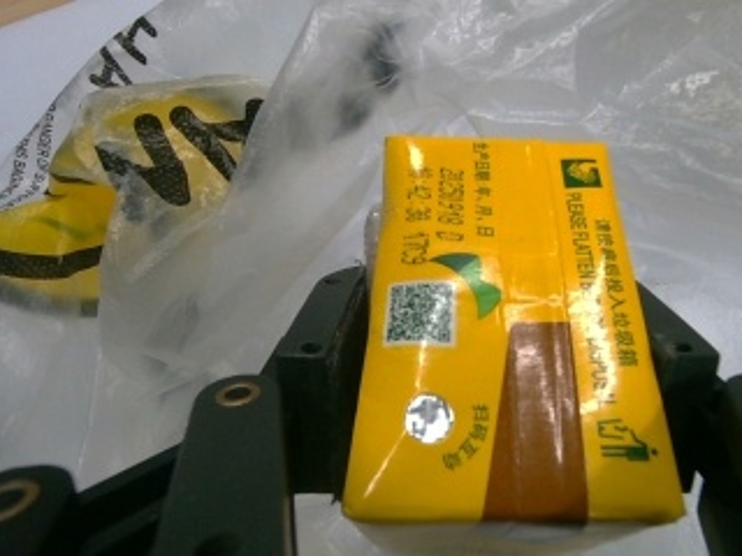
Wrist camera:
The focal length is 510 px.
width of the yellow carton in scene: 42 mm
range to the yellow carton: 71 mm
